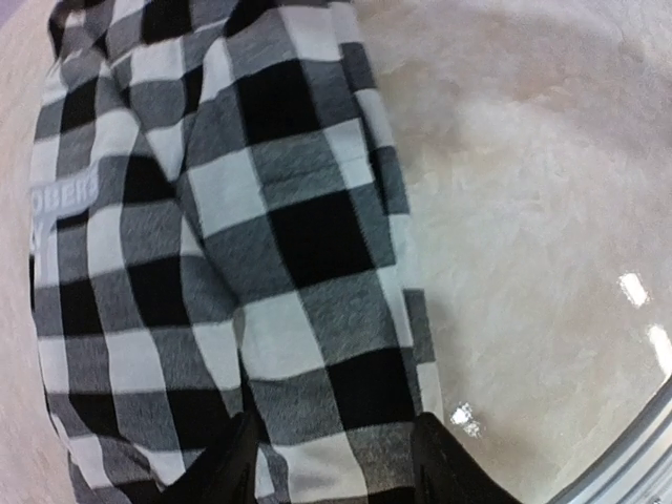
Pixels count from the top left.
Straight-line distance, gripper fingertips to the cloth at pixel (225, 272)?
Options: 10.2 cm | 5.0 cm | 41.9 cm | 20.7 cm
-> 10.2 cm
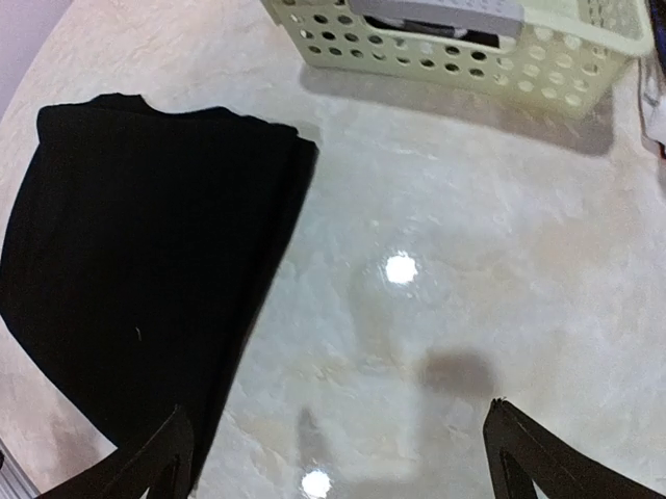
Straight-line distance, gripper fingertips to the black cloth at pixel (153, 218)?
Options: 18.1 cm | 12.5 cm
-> 18.1 cm
